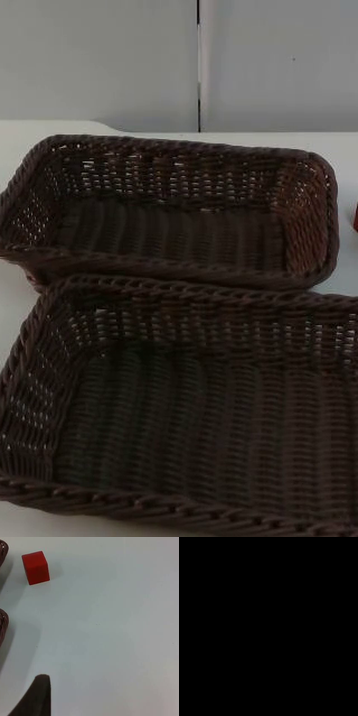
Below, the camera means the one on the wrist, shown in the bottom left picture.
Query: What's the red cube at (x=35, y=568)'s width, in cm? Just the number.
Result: 5.1
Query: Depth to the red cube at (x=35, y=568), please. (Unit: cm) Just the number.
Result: 55.3
